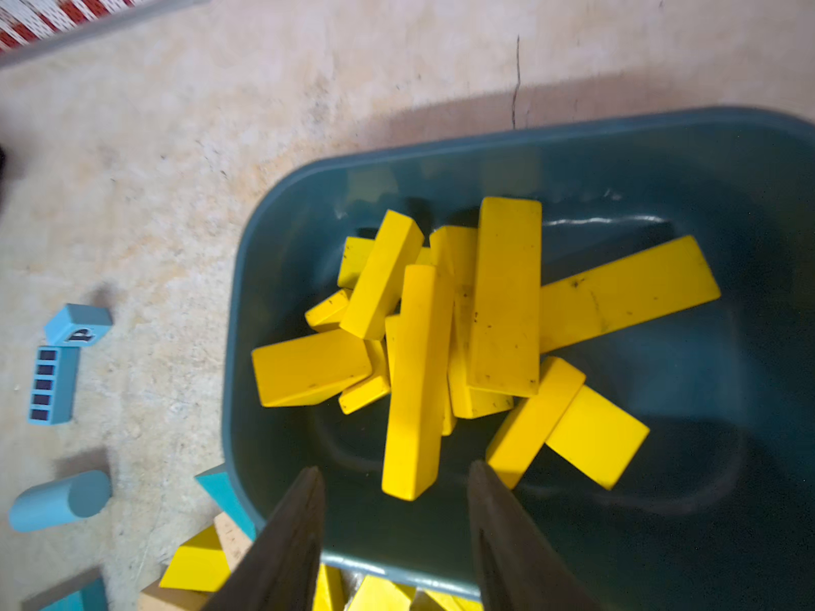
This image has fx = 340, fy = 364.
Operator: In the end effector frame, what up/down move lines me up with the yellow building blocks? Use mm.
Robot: Up by 17 millimeters.
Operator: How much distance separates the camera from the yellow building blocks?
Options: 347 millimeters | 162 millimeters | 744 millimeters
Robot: 162 millimeters
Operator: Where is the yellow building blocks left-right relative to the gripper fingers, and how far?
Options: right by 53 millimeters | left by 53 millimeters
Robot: right by 53 millimeters
